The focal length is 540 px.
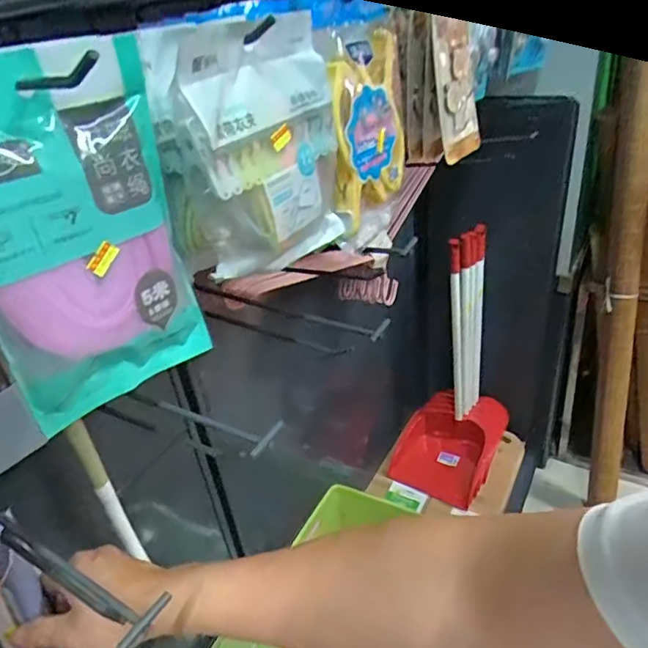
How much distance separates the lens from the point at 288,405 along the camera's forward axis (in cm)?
162.6

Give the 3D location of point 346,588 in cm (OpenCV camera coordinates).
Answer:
(1.4, 16.7, 33.9)

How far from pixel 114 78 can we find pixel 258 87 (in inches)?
4.36

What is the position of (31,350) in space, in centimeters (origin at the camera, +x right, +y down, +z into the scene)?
(-18.2, 1.6, 33.6)

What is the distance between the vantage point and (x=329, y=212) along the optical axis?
1.653 ft

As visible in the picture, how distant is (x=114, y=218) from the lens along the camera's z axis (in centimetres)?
33.9

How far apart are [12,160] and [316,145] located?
0.230m

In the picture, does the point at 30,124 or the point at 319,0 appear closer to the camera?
the point at 30,124

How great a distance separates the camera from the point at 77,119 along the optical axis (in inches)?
12.29

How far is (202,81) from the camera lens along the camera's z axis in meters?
0.348

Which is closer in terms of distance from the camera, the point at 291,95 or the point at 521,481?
the point at 291,95

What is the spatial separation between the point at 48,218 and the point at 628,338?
1.543m

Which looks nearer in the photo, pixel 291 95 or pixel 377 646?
pixel 377 646

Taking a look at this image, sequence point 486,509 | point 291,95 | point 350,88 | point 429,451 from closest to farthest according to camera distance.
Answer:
1. point 291,95
2. point 350,88
3. point 486,509
4. point 429,451

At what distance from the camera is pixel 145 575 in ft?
1.379

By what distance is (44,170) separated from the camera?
305 mm

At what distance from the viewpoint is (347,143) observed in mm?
498

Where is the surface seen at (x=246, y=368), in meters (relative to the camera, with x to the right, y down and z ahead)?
(-0.222, 0.128, 1.552)

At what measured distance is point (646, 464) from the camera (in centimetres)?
189.7

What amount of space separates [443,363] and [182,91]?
146.9 cm

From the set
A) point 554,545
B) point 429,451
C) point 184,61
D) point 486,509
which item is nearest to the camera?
point 554,545

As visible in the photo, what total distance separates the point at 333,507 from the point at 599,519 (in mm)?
1177

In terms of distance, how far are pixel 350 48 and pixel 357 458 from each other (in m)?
1.419
